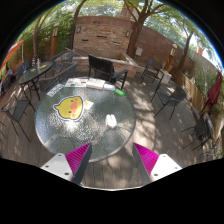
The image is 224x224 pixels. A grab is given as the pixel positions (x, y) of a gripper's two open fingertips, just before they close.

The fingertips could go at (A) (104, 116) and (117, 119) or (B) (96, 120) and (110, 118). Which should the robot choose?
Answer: A

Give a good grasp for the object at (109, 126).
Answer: [[103, 121], [117, 119]]

